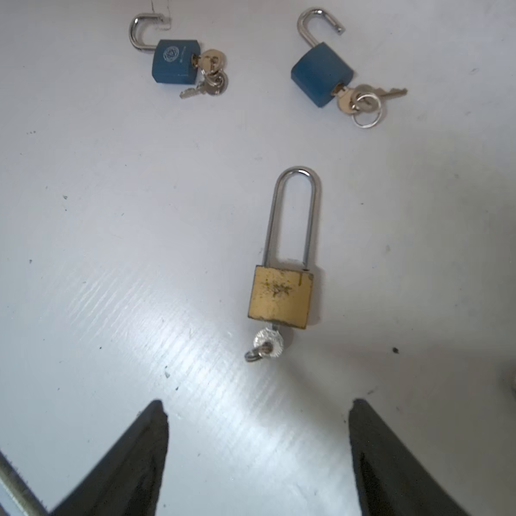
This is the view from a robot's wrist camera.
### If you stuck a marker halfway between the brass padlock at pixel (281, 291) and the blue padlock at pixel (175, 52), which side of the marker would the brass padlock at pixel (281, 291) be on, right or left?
right

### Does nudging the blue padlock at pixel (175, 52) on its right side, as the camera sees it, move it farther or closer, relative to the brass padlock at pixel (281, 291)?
farther

